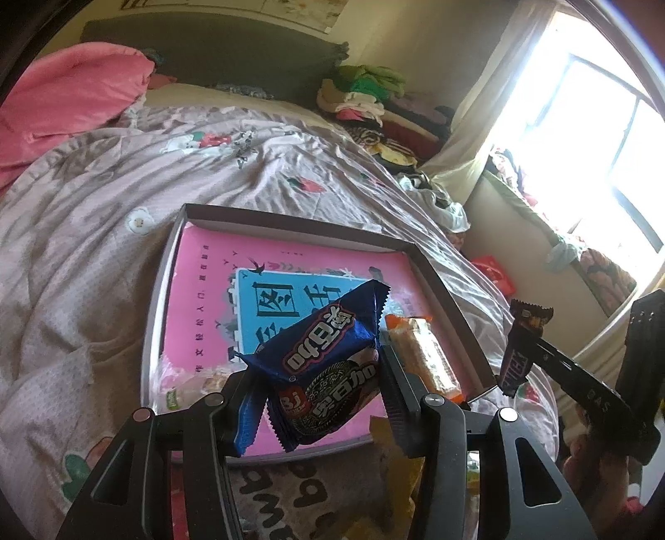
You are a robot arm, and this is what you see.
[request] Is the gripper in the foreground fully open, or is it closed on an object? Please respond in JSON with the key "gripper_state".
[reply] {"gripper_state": "closed on an object"}
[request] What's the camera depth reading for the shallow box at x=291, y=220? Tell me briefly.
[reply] Close to 278 millimeters.
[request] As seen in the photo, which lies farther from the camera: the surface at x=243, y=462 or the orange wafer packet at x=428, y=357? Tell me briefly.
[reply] My answer is the orange wafer packet at x=428, y=357.
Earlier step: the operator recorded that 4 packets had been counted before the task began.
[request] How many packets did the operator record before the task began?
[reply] The operator recorded 4 packets.
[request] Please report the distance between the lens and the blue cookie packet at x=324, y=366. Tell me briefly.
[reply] Roughly 94 millimeters from the viewpoint.
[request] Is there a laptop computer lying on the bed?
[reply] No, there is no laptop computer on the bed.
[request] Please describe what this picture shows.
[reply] A black gripper holds a blue snack packet over a shallow box with a pink base on a bed, while another gripper at the right holds a dark snack packet near a bright window.
